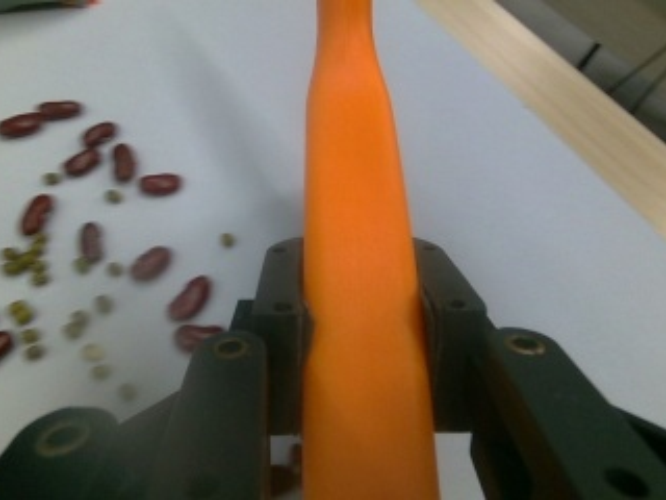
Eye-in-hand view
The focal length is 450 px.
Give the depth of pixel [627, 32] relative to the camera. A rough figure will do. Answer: 42 inches
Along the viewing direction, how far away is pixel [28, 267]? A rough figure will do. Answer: 5 inches
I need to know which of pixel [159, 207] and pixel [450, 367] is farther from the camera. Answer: Pixel [159, 207]
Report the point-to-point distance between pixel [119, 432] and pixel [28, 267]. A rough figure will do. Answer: 4 inches
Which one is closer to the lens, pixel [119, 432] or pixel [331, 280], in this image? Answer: Pixel [119, 432]
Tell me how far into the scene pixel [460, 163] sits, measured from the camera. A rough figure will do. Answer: 8 inches
